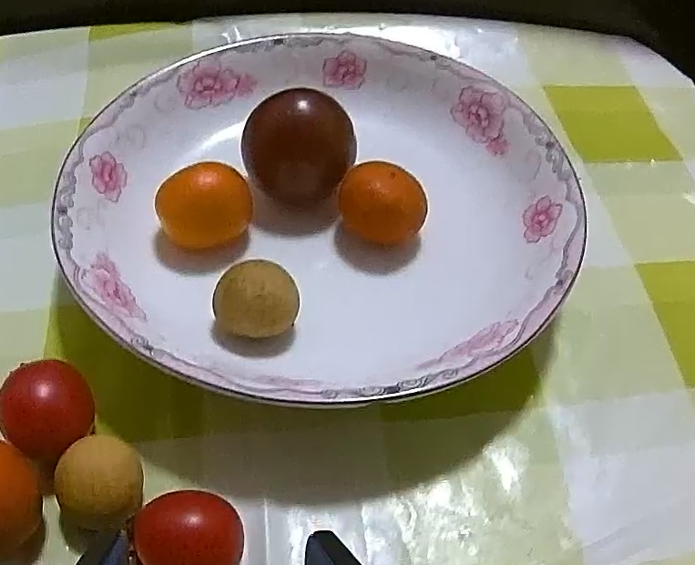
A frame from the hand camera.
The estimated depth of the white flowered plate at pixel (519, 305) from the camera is 8.1 inches.
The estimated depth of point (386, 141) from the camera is 11.0 inches.
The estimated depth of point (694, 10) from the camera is 13.2 inches.
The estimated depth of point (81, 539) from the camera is 6.9 inches.
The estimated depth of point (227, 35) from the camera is 13.0 inches.
